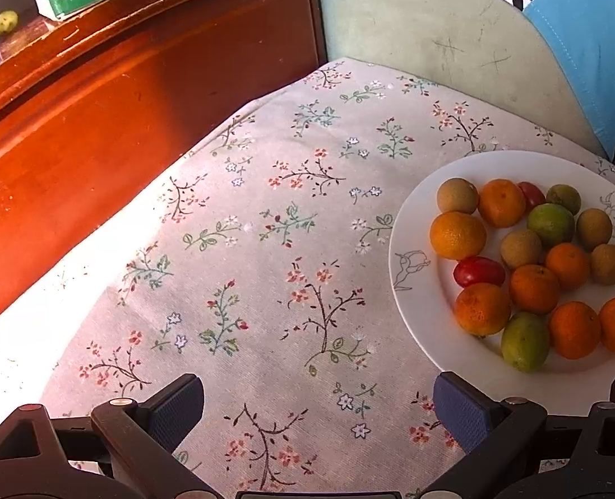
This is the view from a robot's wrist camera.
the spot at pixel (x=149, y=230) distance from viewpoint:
0.320 meters
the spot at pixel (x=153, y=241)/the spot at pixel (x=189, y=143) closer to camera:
The spot at pixel (x=153, y=241)
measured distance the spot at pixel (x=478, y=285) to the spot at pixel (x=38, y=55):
0.316 meters
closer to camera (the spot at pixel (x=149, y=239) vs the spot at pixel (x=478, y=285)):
The spot at pixel (x=478, y=285)
